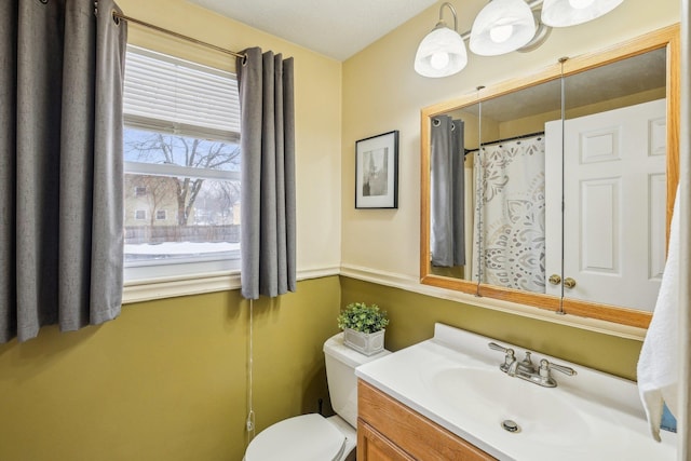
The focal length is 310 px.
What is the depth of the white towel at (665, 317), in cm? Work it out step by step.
Edges: (678, 186), (676, 417)
Real size: about 34.4 cm
Size in the image = sqrt((678 - 676)^2 + (417 - 186)^2) = 231 px
Depth = focal length * real size / size in the image = 310 * 34.4 / 231 = 46.2 cm
